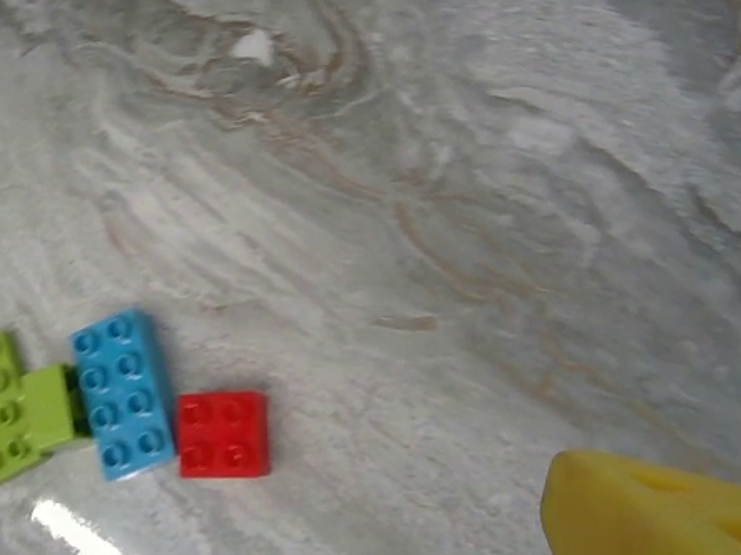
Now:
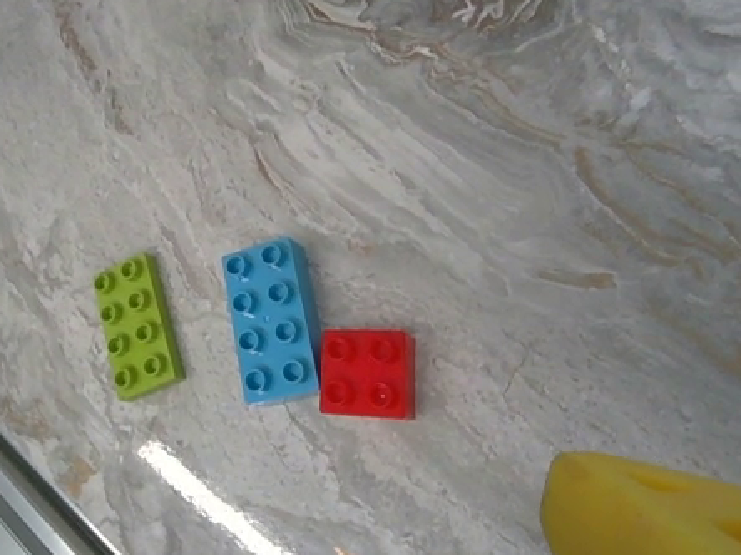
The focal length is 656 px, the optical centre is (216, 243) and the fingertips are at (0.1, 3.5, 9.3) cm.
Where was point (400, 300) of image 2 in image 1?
[253, 357]
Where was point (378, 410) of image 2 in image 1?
[235, 471]
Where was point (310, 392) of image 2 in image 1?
[169, 459]
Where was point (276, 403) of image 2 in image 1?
[142, 473]
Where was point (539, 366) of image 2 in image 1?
[380, 408]
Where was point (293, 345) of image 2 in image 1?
[146, 416]
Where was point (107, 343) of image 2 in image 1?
out of view
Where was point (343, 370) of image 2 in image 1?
[199, 434]
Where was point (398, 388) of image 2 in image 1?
[252, 447]
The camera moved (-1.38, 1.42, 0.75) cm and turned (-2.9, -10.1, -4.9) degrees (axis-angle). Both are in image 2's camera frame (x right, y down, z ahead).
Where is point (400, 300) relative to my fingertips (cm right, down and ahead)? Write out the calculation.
Same point in image 1: (253, 357)
Lens distortion: small
With the camera's turn undone = (253, 357) rotated by (2.9, 10.1, 4.9) degrees = (362, 333)
Shift in x = 362 - 400 = -38 px
Pixels from centre = 362 - 216 = 146 px
Depth = (focal length * move right - pixels from centre * move ahead) / shift = (656 * (-1.38) - 146 * 0.75) / (-38) = (-905.28 - 109.5) / (-38) = -1014.78 / (-38) = 26.7 cm
Right of the camera = (x - centre x) * depth / focal length = (400 - 216) * 26.7 / 656 = 7.5 cm
Down from the camera = (y - centre y) * depth / focal length = (300 - 243) * 26.7 / 656 = 2.3 cm
Offset = (right, down, depth) - fingertips = (7.5, 2.3, 26.7) - (0.1, 3.5, 9.3) = (7.4, -1.2, 17.4) cm
Would closing now pinch that exact spot? no
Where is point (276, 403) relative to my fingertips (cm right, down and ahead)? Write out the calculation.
Same point in image 1: (142, 473)
Lens distortion: small
With the camera's turn undone = (142, 473) rotated by (2.9, 10.1, 4.9) degrees = (241, 433)
Shift in x = 241 - 276 = -35 px
Pixels from centre = 241 - 216 = 25 px
Depth = (focal length * move right - pixels from centre * move ahead) / shift = (656 * (-1.38) - 25 * 0.75) / (-35) = (-905.28 - 18.75) / (-35) = -924.03 / (-35) = 26.4 cm
Right of the camera = (x - centre x) * depth / focal length = (276 - 216) * 26.4 / 656 = 2.4 cm
Down from the camera = (y - centre y) * depth / focal length = (403 - 243) * 26.4 / 656 = 6.4 cm
Offset = (right, down, depth) - fingertips = (2.4, 6.4, 26.4) - (0.1, 3.5, 9.3) = (2.3, 2.9, 17.1) cm
Would closing now pinch that exact spot? no
